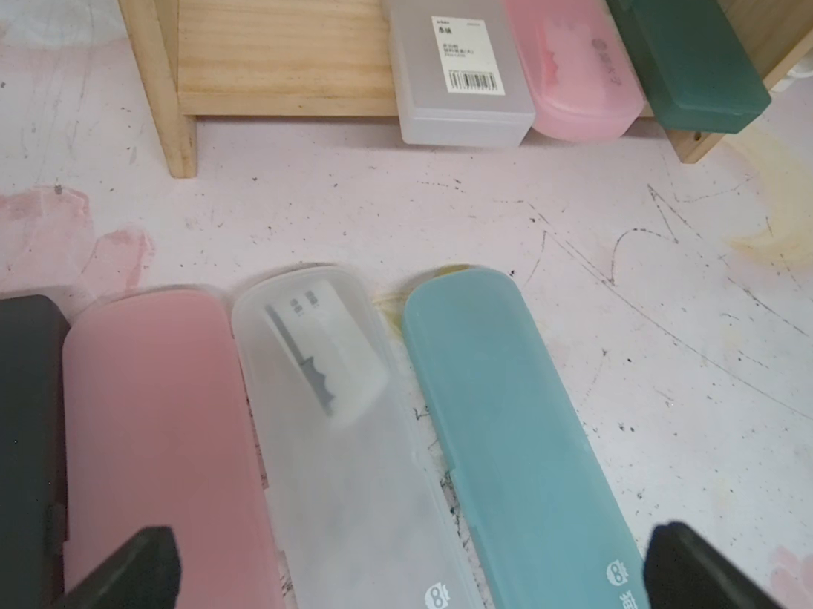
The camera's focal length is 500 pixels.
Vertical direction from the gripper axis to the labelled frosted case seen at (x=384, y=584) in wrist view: down
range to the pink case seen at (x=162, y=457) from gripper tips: 17 centimeters
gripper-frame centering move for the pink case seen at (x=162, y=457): 11 centimeters left; 8 centimeters down
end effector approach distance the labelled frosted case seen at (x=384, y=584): 8 centimeters
